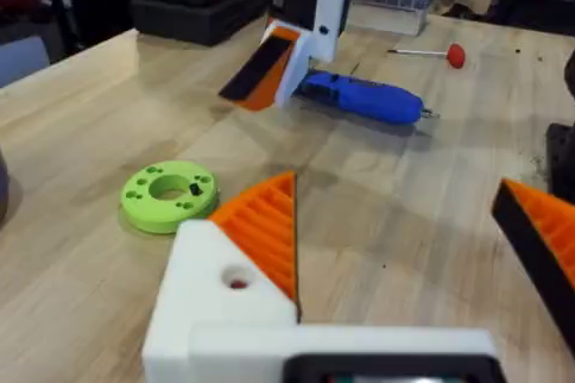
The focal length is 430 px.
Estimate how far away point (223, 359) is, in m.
0.101
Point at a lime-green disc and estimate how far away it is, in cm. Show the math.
Location: (169, 194)
Endpoints: (126, 216), (212, 174)
Size in the image = sqrt((212 - 126)^2 + (216 - 174)^2) = 96 px
Real size: about 8.7 cm
Depth = focal length * real size / size in the image = 430 * 8.7 / 96 = 39.0 cm
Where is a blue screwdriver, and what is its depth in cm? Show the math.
Location: (377, 101)
Endpoints: (362, 116), (371, 83)
Size in the image = sqrt((371 - 362)^2 + (116 - 83)^2) = 34 px
Real size: about 4.2 cm
Depth = focal length * real size / size in the image = 430 * 4.2 / 34 = 53.1 cm
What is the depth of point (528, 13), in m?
1.313
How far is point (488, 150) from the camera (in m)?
0.512
